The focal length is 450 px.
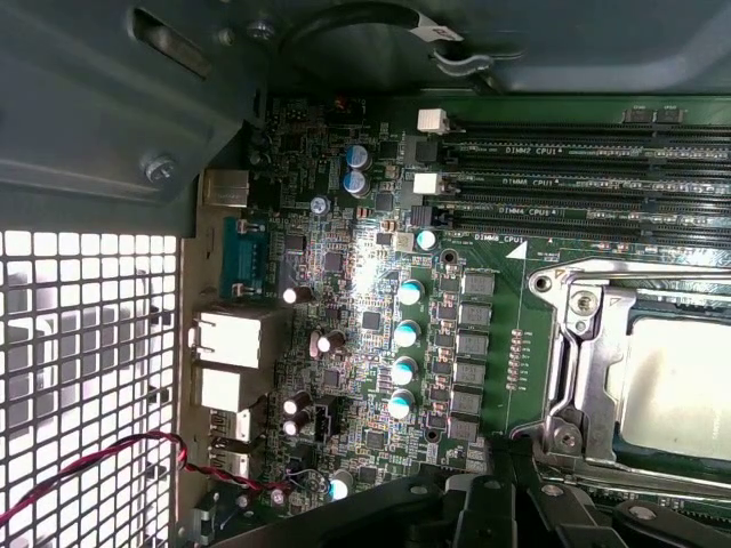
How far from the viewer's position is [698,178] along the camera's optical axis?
0.138 metres

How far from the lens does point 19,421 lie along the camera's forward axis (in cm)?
10.0

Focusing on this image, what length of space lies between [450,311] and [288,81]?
9.5 centimetres

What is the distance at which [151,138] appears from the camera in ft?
0.341

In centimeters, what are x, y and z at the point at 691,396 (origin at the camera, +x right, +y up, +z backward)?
(10.2, -3.5, -13.8)

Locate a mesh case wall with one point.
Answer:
(80,378)

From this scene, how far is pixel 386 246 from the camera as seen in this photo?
0.552ft

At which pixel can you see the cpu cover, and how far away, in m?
(583,365), 0.147 m

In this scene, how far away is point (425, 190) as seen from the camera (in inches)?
5.68

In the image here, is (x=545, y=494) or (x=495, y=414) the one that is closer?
(x=545, y=494)

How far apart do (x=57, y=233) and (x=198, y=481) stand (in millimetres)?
108

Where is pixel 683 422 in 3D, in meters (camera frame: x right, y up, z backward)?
(0.100, -0.044, -0.140)

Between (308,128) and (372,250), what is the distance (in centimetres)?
5.3

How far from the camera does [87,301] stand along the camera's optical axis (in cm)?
11.5

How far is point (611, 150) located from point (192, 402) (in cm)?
16.6

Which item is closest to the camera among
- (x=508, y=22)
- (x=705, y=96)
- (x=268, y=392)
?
(x=508, y=22)

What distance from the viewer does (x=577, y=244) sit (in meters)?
0.150

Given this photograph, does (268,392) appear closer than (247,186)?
No

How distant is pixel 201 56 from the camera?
0.103 meters
